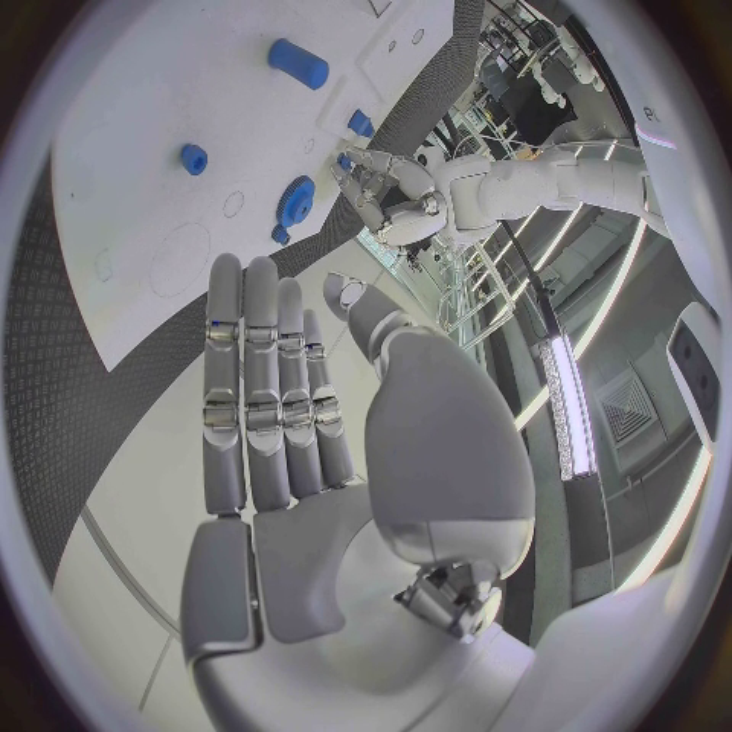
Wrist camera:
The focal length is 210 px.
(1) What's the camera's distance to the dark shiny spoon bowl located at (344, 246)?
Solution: I don't see the dark shiny spoon bowl anywhere in the frame.
